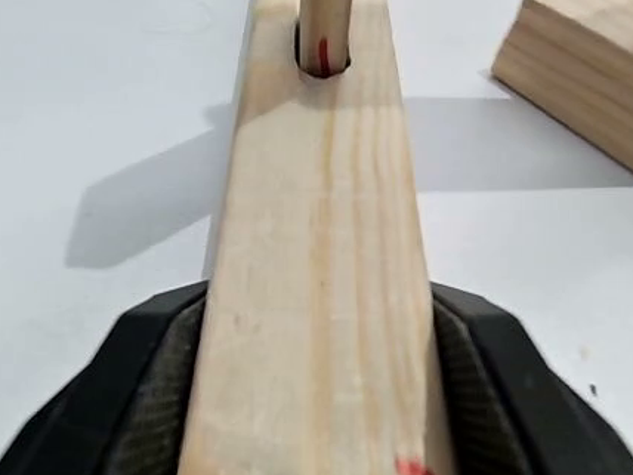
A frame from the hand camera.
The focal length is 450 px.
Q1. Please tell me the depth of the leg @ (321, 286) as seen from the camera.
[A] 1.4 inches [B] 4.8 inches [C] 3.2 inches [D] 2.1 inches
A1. [C]

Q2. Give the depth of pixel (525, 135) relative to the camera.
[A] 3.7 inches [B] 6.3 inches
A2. [B]

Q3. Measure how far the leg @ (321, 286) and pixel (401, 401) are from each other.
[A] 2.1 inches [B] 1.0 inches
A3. [B]

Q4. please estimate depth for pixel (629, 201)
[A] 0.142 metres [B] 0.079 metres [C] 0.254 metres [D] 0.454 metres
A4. [A]

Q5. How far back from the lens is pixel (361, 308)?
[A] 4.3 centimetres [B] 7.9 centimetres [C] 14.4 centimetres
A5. [B]

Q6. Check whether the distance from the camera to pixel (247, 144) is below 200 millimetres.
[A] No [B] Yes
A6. [B]

